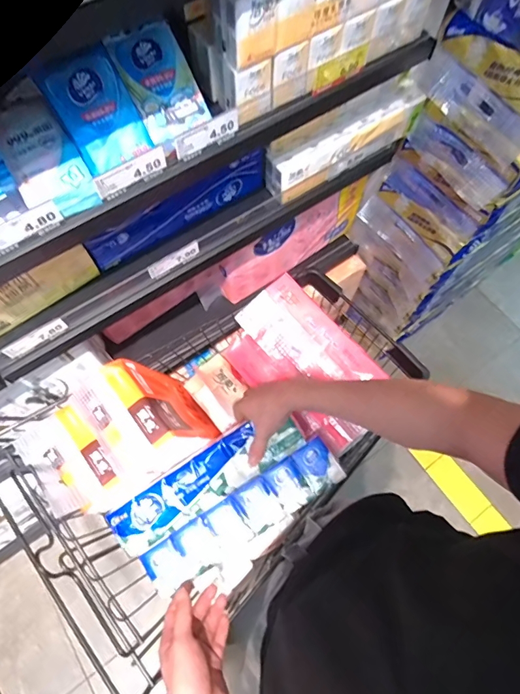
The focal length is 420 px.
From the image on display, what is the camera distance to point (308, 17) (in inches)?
18.81

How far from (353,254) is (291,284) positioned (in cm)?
54.5

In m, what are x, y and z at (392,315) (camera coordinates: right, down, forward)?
(0.394, -0.094, 1.237)

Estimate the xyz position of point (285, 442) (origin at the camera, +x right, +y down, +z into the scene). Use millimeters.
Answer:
(38, 139, 611)

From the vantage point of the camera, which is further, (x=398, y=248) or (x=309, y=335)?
(x=398, y=248)

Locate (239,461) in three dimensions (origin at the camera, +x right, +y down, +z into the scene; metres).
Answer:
(-0.031, 0.171, 0.624)

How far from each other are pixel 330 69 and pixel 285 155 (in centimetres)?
15.2

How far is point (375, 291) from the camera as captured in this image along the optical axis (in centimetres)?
122.1

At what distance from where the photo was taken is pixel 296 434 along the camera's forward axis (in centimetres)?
61.0

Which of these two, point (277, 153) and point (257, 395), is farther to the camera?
point (277, 153)

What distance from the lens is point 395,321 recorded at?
1230 millimetres

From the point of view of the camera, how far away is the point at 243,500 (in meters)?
0.624

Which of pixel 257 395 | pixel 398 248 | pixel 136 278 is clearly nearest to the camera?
pixel 257 395

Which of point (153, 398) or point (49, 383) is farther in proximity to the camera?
point (49, 383)

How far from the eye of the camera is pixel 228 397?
2.399ft

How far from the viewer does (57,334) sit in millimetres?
646

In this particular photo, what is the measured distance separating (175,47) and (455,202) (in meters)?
0.564

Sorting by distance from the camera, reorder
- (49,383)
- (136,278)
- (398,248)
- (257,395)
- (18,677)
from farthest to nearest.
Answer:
(18,677) → (398,248) → (49,383) → (136,278) → (257,395)

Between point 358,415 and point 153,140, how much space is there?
40.9 cm

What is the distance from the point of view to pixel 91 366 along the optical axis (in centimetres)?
82.3

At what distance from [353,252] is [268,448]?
707 millimetres

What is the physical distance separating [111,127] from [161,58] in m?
0.106

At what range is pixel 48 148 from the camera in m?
0.486
